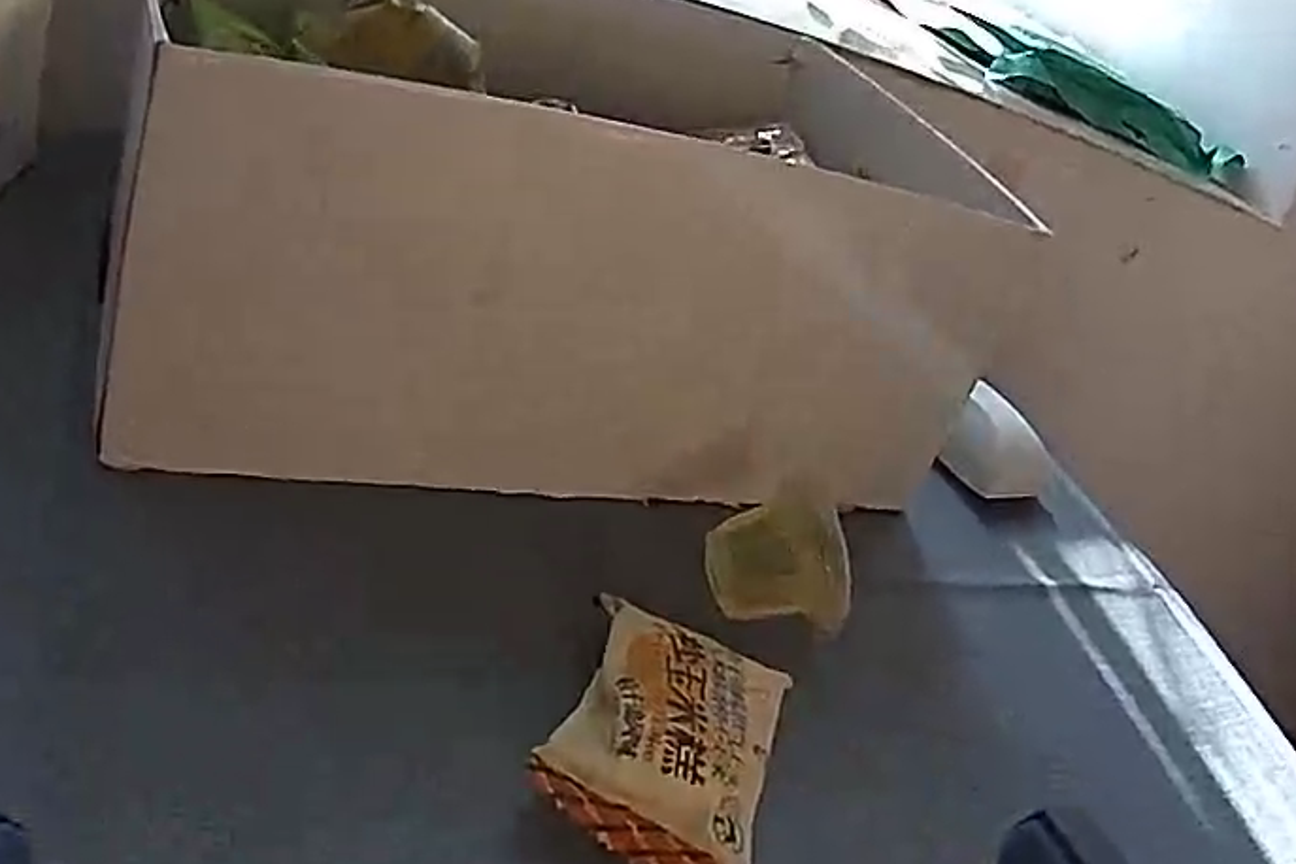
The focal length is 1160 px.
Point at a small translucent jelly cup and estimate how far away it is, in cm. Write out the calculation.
Pixel: (780, 563)
Edge pixels: (704, 562), (849, 562)
Span in the image = 849 − 704 = 145 px
Actual span ≈ 4.2 cm
Depth = focal length × actual span / span in the image = 1160 × 4.2 / 145 = 33.6 cm
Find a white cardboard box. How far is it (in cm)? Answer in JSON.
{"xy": [512, 308], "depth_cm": 30.7}
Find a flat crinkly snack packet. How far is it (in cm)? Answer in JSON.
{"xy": [666, 751], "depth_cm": 26.0}
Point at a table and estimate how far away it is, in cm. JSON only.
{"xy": [210, 685], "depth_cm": 25.6}
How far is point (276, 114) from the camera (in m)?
0.255
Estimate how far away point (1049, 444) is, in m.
0.755
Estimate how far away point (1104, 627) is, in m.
0.400
